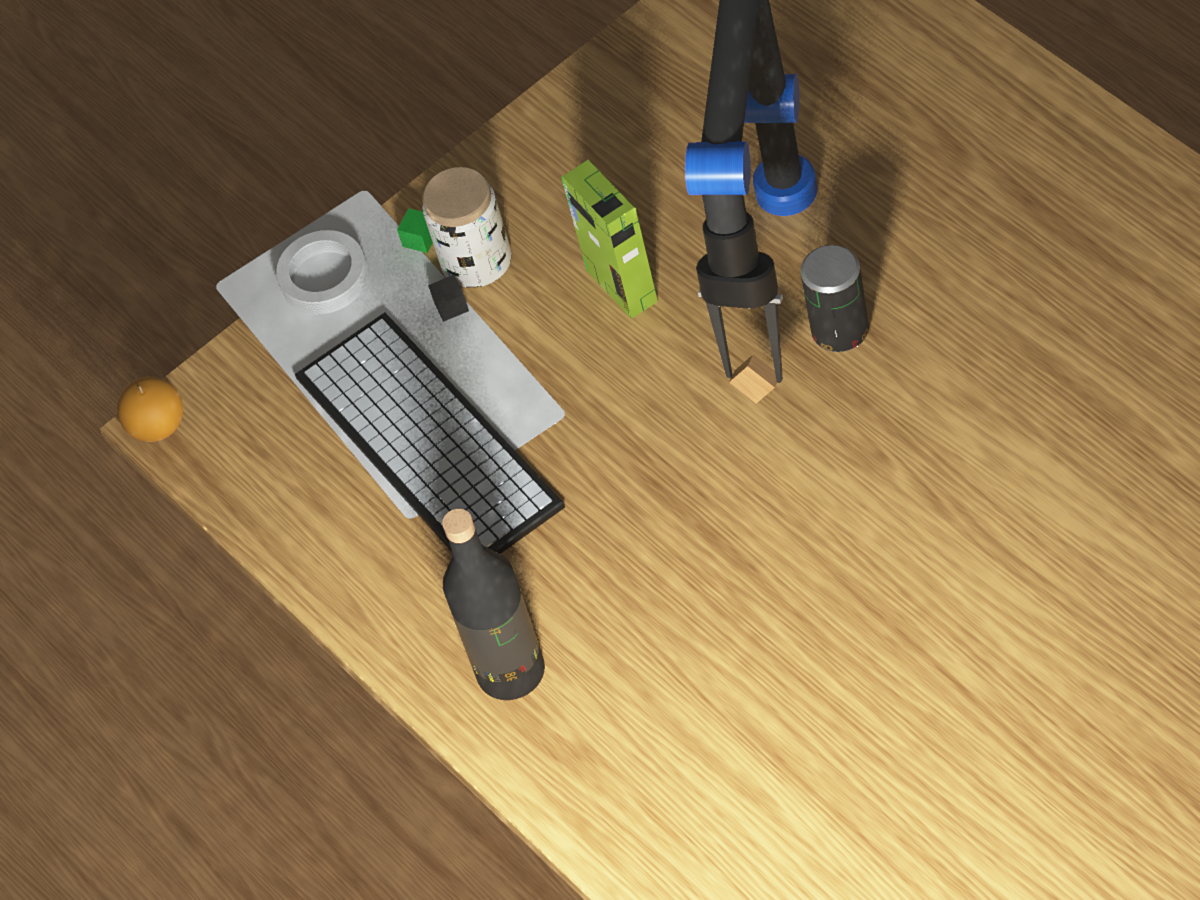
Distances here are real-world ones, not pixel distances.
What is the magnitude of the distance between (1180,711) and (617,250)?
2.672 ft

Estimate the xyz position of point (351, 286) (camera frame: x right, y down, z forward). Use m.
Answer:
(-0.291, -0.192, 3.836)

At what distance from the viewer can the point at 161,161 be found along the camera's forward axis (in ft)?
16.966

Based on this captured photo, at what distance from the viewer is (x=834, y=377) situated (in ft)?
12.096

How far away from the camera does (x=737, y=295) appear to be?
348.4 centimetres

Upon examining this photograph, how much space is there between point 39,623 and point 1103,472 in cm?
179.7

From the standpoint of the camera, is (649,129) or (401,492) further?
(649,129)

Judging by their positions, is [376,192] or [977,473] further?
[376,192]

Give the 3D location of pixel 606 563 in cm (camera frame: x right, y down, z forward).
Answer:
(0.7, 12.5, 359.7)

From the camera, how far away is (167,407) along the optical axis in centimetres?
374.0

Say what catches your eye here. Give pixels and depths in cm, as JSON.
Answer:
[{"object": "jar", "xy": [466, 227], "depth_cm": 374.1}, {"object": "bottle", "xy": [490, 613], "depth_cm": 337.3}]

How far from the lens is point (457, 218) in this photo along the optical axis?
372.9cm

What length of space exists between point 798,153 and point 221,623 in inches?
51.70

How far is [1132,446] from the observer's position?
357.4 centimetres

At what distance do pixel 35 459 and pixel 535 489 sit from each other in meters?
1.459

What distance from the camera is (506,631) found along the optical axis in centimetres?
341.1

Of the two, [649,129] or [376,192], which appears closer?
[649,129]

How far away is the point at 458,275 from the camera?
3815 millimetres
